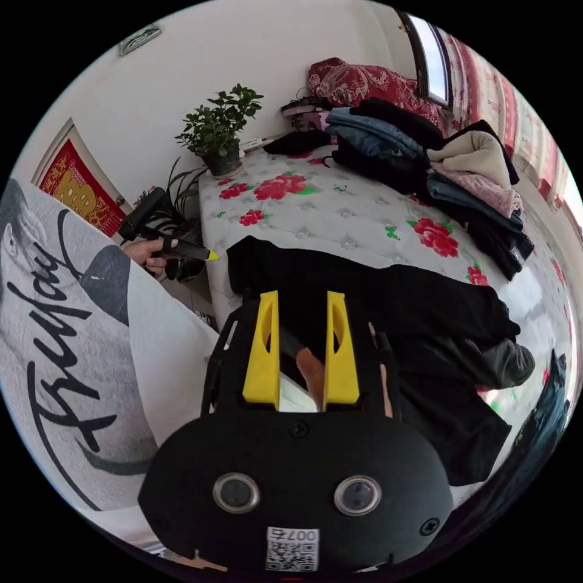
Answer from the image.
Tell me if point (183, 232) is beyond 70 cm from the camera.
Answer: Yes
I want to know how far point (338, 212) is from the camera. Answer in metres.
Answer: About 0.494 m from the camera.
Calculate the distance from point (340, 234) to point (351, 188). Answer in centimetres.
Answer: It comes to 27.9 cm.
